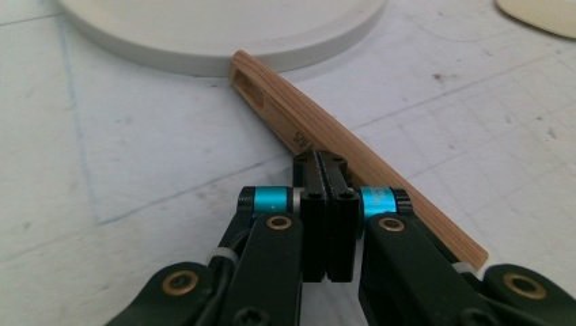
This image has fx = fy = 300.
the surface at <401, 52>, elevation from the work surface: 0.0 cm.
